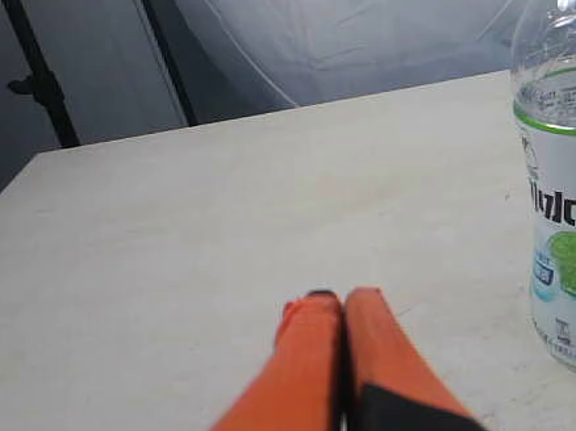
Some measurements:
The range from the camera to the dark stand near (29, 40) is 81.9 cm.
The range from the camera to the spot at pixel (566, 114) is 26.5 cm.
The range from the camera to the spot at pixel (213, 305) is 46.4 cm.
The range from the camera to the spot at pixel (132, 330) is 46.3 cm.
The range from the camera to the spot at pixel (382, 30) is 77.8 cm.
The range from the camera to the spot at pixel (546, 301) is 33.6 cm.
